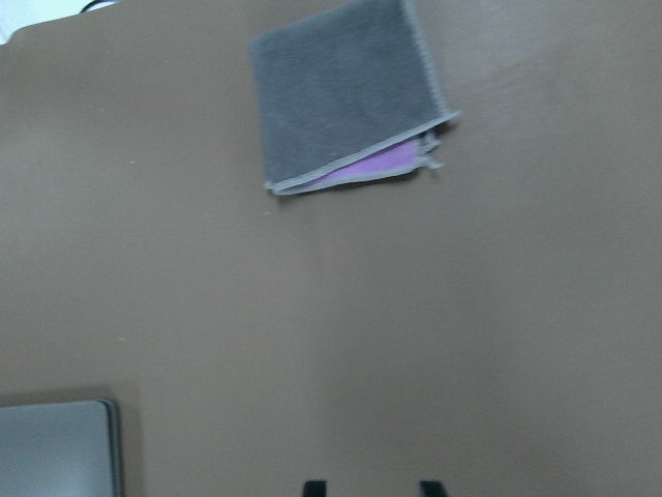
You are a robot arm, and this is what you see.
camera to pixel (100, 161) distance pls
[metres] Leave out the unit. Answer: 0.397
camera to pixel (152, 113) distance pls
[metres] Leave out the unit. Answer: 0.386
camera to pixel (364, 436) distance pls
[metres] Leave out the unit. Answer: 0.320
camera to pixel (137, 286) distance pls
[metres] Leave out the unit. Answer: 0.378
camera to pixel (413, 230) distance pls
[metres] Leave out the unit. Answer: 0.321
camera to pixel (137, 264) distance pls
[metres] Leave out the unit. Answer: 0.380
